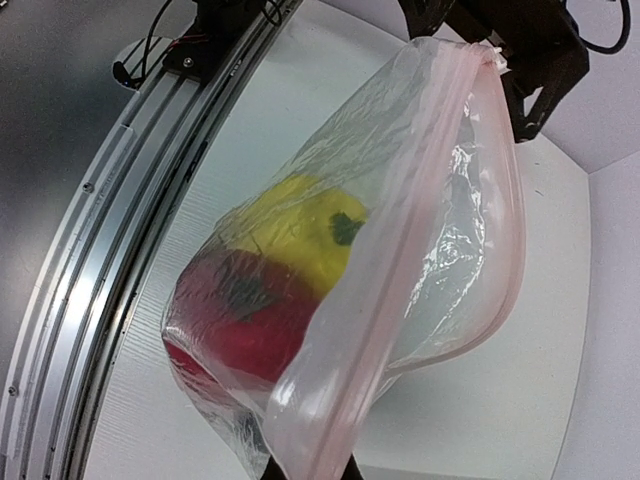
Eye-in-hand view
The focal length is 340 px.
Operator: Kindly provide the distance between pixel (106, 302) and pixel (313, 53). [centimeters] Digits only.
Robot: 43.3
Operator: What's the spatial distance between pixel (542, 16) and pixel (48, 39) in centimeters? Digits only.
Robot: 59.6
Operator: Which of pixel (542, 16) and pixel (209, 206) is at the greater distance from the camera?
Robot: pixel (209, 206)
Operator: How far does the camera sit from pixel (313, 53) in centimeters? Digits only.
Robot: 46.2
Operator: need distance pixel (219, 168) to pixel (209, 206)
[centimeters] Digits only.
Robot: 4.8
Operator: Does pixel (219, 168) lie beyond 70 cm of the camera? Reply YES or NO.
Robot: NO
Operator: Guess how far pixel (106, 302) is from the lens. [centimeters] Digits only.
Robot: 30.9
